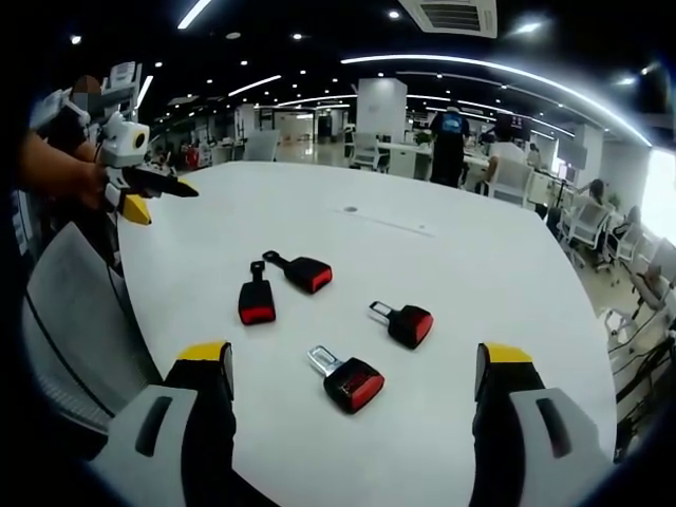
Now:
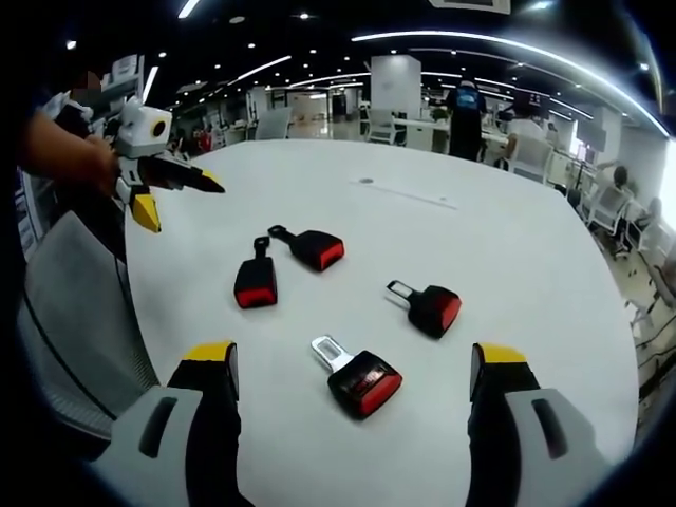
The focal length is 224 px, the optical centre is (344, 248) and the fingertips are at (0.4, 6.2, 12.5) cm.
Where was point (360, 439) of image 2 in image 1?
[350, 432]
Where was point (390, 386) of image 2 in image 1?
[375, 385]
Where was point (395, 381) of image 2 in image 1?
[379, 382]
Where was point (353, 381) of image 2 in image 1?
[345, 381]
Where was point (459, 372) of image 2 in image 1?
[433, 376]
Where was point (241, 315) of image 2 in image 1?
[244, 330]
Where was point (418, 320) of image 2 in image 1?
[397, 334]
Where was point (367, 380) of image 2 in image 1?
[356, 380]
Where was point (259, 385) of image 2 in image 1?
[263, 388]
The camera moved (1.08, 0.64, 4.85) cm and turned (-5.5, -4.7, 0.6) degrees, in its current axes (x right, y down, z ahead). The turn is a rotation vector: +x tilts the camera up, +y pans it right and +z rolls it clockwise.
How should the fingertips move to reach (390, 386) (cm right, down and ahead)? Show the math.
Match in image 1: (375, 385)
Lens distortion: too large to triangulate
Depth ≈ 15.7 cm
Right of the camera ≈ 3.8 cm
Down from the camera ≈ 11.4 cm
Offset = (right, down, depth) − fingertips = (3.8, 11.4, 15.7) − (0.4, 6.2, 12.5) = (3.4, 5.2, 3.2) cm
Is that point where the fingertips would close? no
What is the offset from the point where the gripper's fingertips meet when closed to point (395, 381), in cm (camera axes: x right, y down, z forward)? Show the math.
Match in image 1: (379, 382)
Lens distortion: too large to triangulate
Depth ≈ 16.0 cm
Right of the camera ≈ 4.3 cm
Down from the camera ≈ 11.2 cm
Offset = (right, down, depth) − fingertips = (4.3, 11.2, 16.0) − (0.4, 6.2, 12.5) = (3.9, 5.0, 3.5) cm
Is that point where the fingertips would close? no
